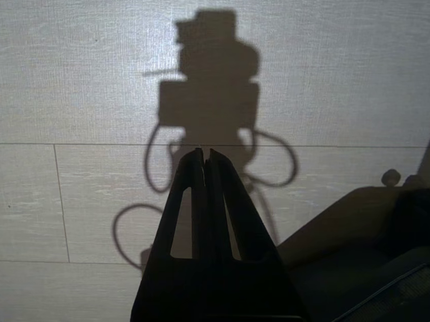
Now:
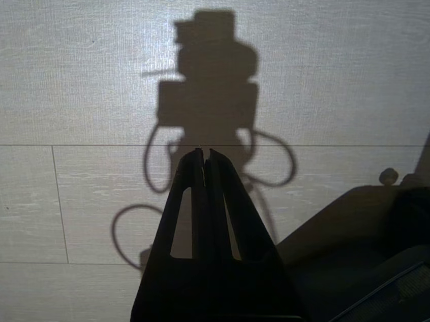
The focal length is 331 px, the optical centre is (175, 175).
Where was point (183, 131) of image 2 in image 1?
[184, 131]
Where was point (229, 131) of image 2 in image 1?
[231, 131]
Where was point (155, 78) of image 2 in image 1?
[157, 77]
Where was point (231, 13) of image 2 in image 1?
[233, 13]
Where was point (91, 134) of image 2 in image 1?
[93, 133]
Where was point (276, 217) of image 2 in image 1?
[277, 217]
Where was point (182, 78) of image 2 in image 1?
[184, 78]
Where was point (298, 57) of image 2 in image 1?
[301, 57]
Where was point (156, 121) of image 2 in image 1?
[157, 120]
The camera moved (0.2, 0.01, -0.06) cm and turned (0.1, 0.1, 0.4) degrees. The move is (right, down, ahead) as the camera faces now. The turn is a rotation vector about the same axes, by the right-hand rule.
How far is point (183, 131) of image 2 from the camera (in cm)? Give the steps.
In image 1: (184, 131)
Lens distortion: small
Without the rotation = (184, 131) rotated by (-0.1, -0.1, -0.4) degrees = (183, 132)
Shift in y = 132 − 131 = 1 px, too small to triangulate
Depth by eye ≈ 44.7 cm
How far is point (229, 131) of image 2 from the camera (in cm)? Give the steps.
In image 1: (231, 131)
Lens distortion: small
Without the rotation = (231, 131) rotated by (-0.1, -0.1, -0.4) degrees = (230, 131)
Shift in x = 230 − 229 = 1 px, too small to triangulate
Depth by eye ≈ 44.7 cm
